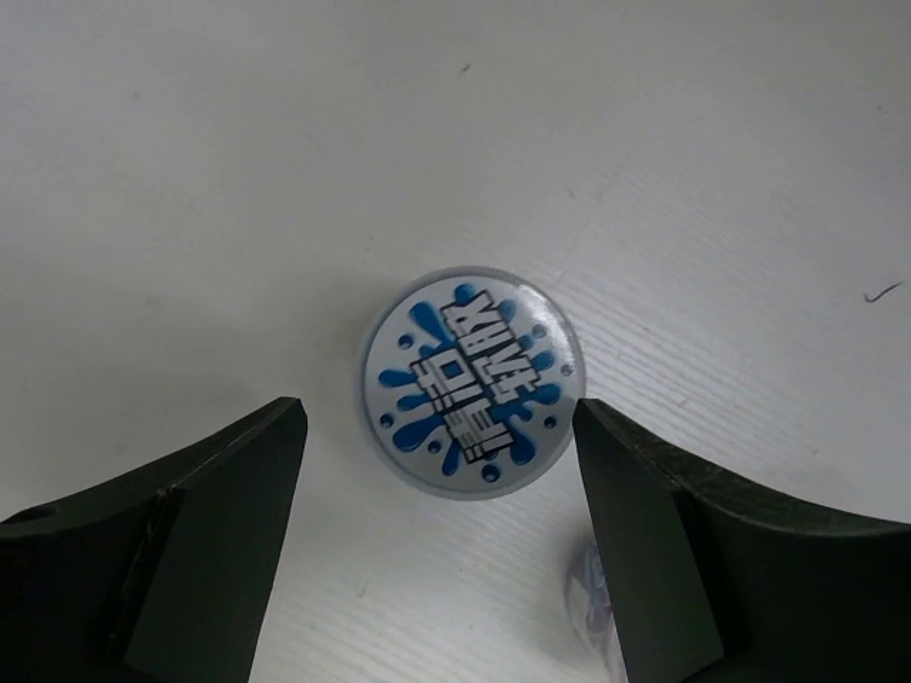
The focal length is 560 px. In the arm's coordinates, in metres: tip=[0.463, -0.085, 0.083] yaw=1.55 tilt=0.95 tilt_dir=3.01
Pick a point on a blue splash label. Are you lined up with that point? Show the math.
Blue splash label: at (470, 382)
Spot straight below the gripper: (437, 410)
Offset right in the image ≈ 0.008 m
Offset up in the image ≈ 0.008 m
Image right, in the arm's axes = (cos(yaw), sin(yaw)) = (cos(1.55), sin(1.55)) = (0.021, 1.000)
Image up, in the arm's axes = (-sin(yaw), cos(yaw)) = (-1.000, 0.021)
Move = offset right × image right + offset up × image up = 0.008 × (0.021, 1.000) + 0.008 × (-1.000, 0.021) = (-0.008, 0.008) m
Target = tip + move = (0.463, -0.085) + (-0.008, 0.008) = (0.455, -0.077) m
Distance to move = √((-0.008)² + 0.008²) = 0.011 m
Lined up (within 0.02 m)? 0.011 < 0.02, so yes
